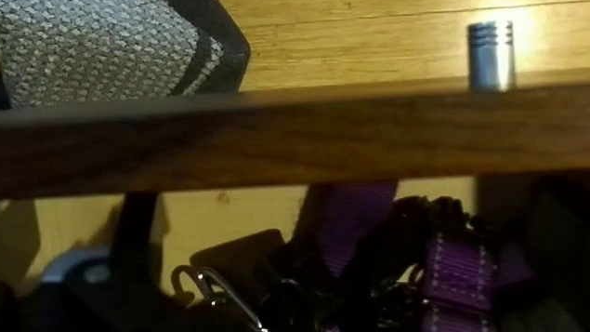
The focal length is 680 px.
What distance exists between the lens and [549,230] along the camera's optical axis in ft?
0.517

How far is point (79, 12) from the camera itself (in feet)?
2.982

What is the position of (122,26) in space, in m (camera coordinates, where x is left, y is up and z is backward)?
(0.250, 0.202, -0.957)

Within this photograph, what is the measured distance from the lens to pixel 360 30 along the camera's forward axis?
1.155 metres

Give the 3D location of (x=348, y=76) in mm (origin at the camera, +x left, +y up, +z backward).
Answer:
(-90, 152, -1166)

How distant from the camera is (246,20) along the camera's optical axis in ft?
3.766

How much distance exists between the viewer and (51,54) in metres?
0.905

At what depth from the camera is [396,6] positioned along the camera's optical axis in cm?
115.4

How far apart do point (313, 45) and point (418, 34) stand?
175mm

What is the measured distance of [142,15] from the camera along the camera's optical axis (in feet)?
3.237

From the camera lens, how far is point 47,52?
2.948 ft

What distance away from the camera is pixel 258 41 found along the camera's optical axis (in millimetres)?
1149

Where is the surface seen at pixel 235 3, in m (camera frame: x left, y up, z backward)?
(0.101, 0.277, -1.142)
